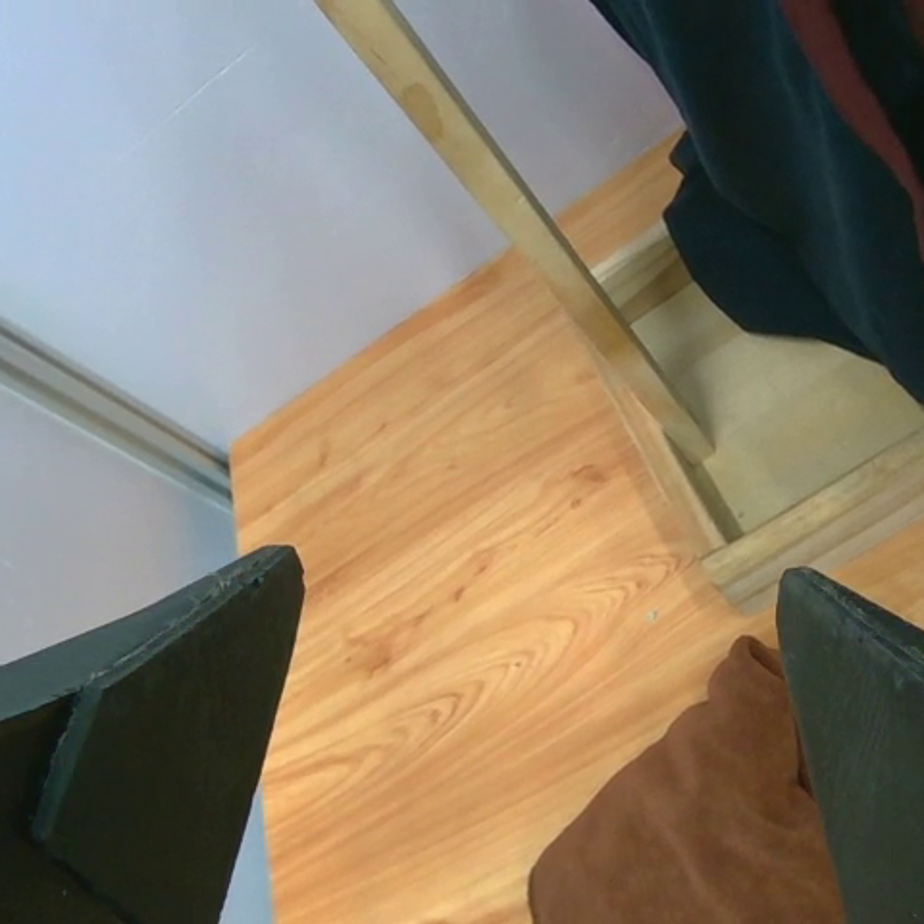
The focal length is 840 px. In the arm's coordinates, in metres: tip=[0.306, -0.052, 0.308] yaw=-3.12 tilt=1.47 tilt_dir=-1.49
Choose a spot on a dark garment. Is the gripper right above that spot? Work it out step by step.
Dark garment: pixel (874, 255)
Spot straight below the gripper: (877, 837)
Gap right in the image ≈ 0.066 m
Gap up in the image ≈ 0.150 m
Image right, in the arm's axes = (cos(yaw), sin(yaw)) = (cos(-3.12), sin(-3.12)) = (-1.000, -0.022)
Image up, in the arm's axes = (-sin(yaw), cos(yaw)) = (0.022, -1.000)
Move = gap right * image right + gap up * image up = 0.066 * (-1.000, -0.022) + 0.150 * (0.022, -1.000) = (-0.063, -0.151) m
Goal = tip + move = (0.306, -0.052) + (-0.063, -0.151) = (0.243, -0.203) m
Length of the move = sqrt((-0.063)^2 + (-0.151)^2) = 0.164 m
Lined up (within 0.02 m)? 0.164 >= 0.02, so no
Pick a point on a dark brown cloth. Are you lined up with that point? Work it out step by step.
Dark brown cloth: pixel (692, 847)
Spot straight below the gripper: (877, 837)
Gap right in the image ≈ -0.064 m
Gap up in the image ≈ -0.008 m
Image right, in the arm's axes = (cos(yaw), sin(yaw)) = (cos(-3.12), sin(-3.12)) = (-1.000, -0.022)
Image up, in the arm's axes = (-sin(yaw), cos(yaw)) = (0.022, -1.000)
Move = gap right * image right + gap up * image up = -0.064 * (-1.000, -0.022) + (-0.008) * (0.022, -1.000) = (0.064, 0.009) m
Goal = tip + move = (0.306, -0.052) + (0.064, 0.009) = (0.370, -0.043) m
Length of the move = sqrt(0.064^2 + 0.009^2) = 0.065 m
Lined up (within 0.02 m)? 0.065 >= 0.02, so no
